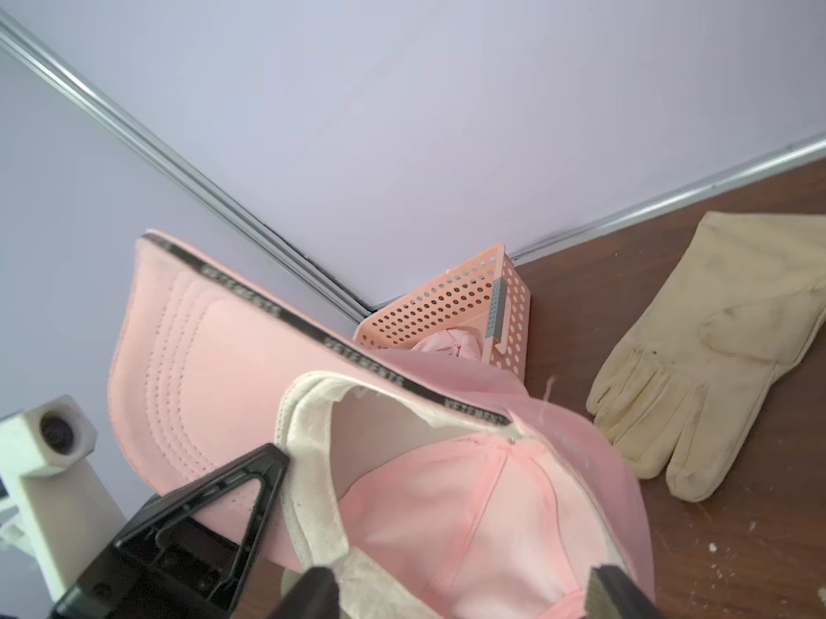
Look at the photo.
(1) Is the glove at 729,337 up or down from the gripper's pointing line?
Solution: Move down.
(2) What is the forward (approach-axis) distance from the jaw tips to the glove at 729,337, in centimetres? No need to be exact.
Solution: Approximately 24 cm.
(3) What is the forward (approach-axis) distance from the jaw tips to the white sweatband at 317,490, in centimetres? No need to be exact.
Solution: Approximately 10 cm.
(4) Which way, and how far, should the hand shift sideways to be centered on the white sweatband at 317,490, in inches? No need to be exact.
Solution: It comes to 3 in to the left.
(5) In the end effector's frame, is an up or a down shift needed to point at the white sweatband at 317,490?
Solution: The gripper should go down.
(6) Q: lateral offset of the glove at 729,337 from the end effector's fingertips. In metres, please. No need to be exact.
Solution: I'd say 0.22 m to the right.
